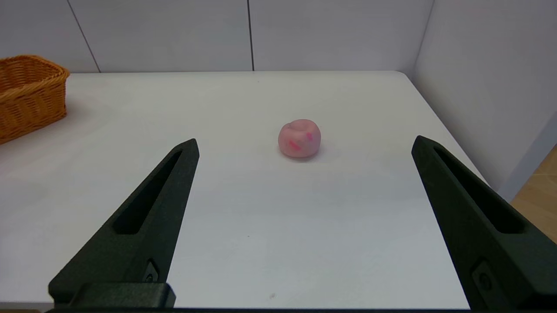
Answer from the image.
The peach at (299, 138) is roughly 6.1 centimeters across.
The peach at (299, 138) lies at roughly 39.1 centimeters from the camera.
